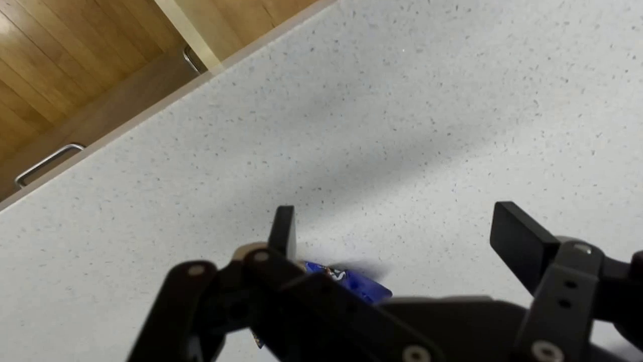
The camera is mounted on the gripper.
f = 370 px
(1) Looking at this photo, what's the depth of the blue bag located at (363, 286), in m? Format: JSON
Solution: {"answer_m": 0.342}
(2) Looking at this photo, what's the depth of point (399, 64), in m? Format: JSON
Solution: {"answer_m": 0.245}
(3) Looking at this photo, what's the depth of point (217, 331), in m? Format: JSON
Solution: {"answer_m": 0.111}
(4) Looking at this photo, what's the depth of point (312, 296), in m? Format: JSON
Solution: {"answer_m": 0.090}
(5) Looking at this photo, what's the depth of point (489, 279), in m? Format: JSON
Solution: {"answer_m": 0.384}
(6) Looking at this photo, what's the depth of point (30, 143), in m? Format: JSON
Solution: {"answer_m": 1.161}
